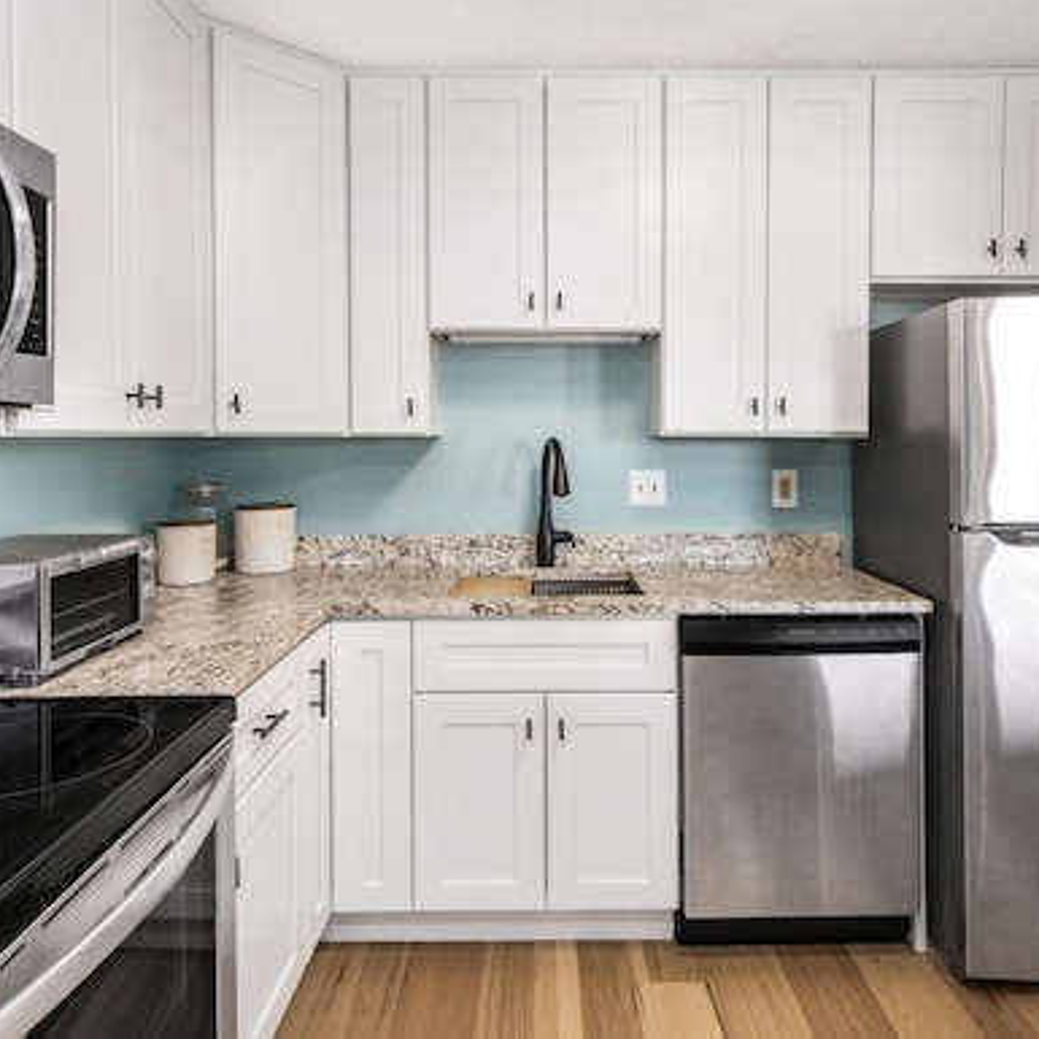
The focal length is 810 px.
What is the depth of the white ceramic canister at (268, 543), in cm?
246.3
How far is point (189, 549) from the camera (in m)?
2.268
